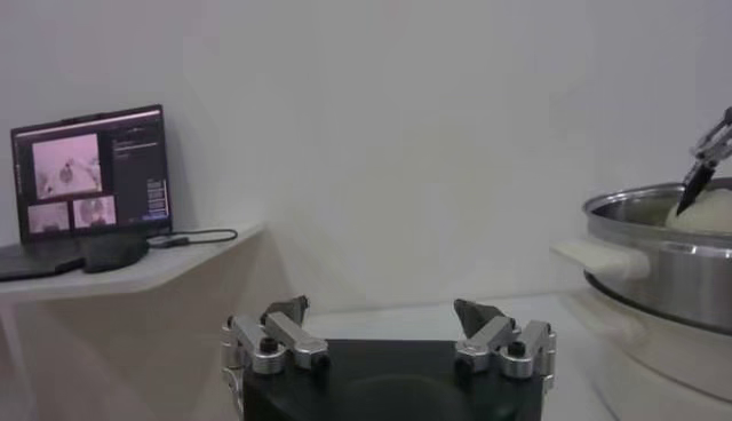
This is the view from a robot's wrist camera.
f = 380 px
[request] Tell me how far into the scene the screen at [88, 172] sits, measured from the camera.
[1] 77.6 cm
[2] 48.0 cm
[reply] 1
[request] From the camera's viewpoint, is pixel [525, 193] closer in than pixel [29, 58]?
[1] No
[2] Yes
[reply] 2
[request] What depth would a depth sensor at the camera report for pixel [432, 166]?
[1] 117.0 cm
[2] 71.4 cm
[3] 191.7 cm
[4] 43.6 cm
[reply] 2
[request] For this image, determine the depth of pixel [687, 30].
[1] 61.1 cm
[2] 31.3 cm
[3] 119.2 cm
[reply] 1
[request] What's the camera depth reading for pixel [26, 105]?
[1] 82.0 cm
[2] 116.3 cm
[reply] 1
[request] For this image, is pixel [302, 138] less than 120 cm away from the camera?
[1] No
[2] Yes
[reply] 2
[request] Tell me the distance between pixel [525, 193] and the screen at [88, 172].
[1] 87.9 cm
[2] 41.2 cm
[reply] 1
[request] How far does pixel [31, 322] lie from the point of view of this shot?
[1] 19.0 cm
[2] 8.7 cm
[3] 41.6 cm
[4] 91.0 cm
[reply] 4
